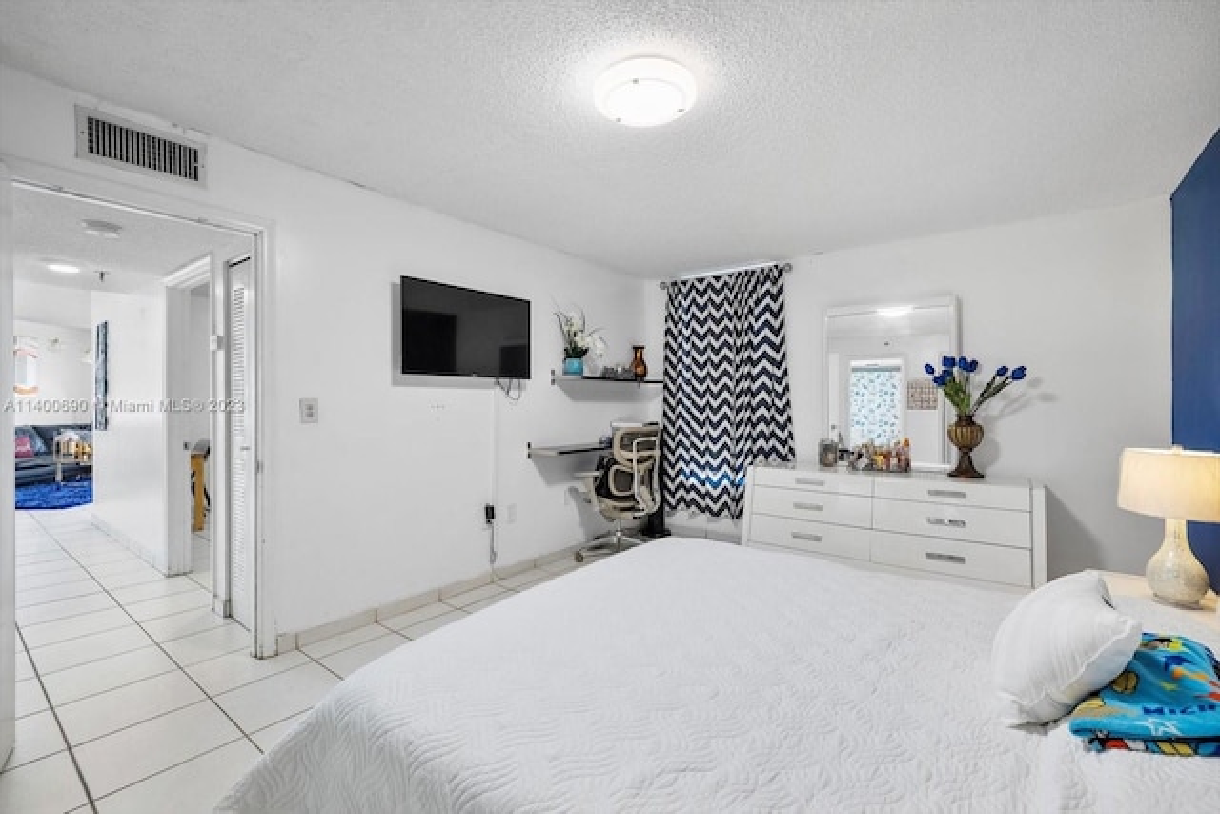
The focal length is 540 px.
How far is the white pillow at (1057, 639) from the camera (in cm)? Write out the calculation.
Endpoints: (1003, 720), (1137, 619)
Actual size: about 32.1 cm
Size in the image = sqrt((1137 - 1003)^2 + (720 - 619)^2) = 168 px
Distance = focal length * actual size / size in the image = 540 * 32.1 / 168 = 103.2 cm
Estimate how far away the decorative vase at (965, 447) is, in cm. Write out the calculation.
Endpoints: (966, 415), (966, 479)
Actual size: about 38.6 cm
Size in the image = 479 - 415 = 64 px
Distance = focal length * actual size / size in the image = 540 * 38.6 / 64 = 325.7 cm
